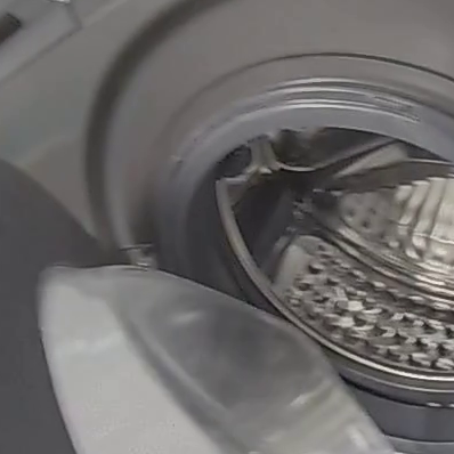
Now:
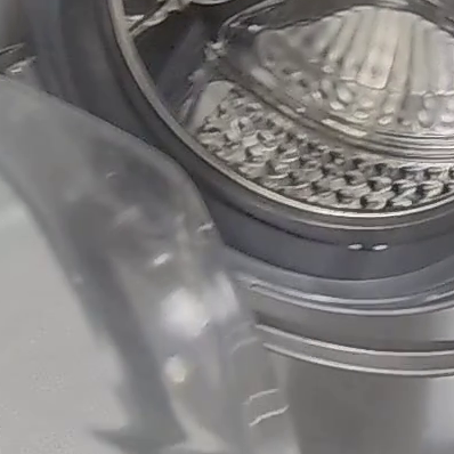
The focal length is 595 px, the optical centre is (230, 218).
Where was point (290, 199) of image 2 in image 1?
[375, 362]
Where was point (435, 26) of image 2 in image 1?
out of view
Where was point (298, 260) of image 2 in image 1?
[393, 423]
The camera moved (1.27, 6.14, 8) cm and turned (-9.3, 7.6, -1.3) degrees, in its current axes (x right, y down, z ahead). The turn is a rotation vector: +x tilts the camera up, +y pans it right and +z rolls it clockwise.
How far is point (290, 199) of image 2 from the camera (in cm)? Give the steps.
Same point in image 1: (375, 362)
Lens distortion: too large to triangulate
Estimated depth: about 46.2 cm
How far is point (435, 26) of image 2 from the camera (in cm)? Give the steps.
Same point in image 1: out of view, so can't triangulate
Estimated depth: about 54.2 cm
